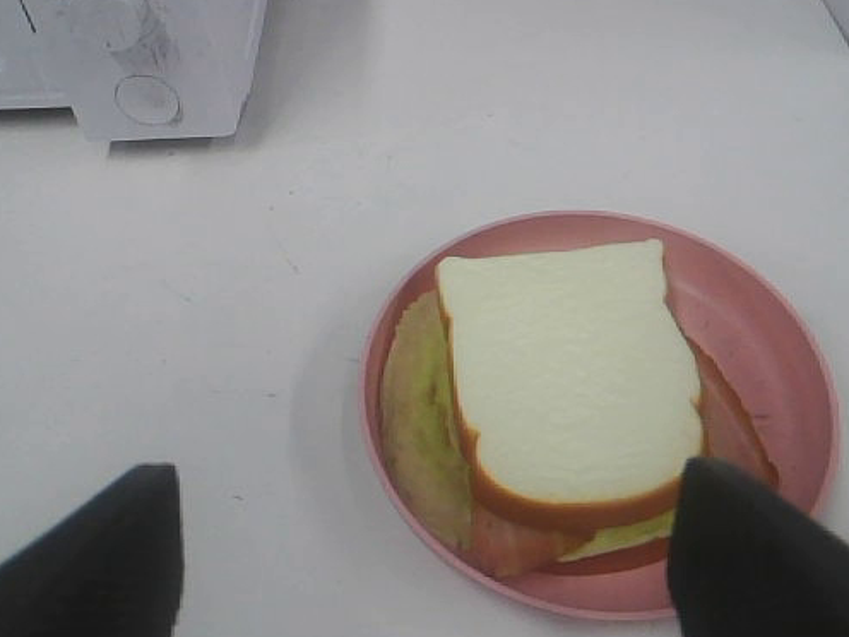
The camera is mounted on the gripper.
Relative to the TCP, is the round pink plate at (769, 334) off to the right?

Yes

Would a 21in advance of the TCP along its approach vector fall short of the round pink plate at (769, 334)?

No

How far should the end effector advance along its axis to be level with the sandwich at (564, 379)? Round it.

The sandwich at (564, 379) is 9in ahead.

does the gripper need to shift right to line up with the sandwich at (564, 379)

Yes

